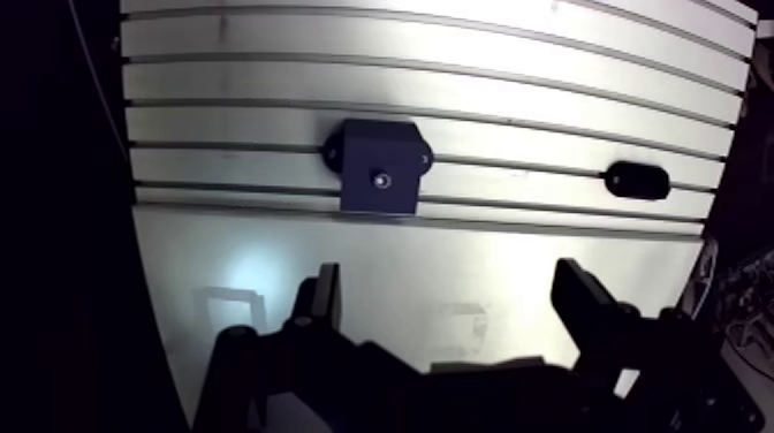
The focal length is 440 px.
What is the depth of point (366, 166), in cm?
40.7
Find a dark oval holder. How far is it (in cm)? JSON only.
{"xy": [637, 180], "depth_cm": 47.2}
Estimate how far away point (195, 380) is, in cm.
61.8
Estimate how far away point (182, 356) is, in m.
0.59
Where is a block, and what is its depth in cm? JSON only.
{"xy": [381, 168], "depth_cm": 41.0}
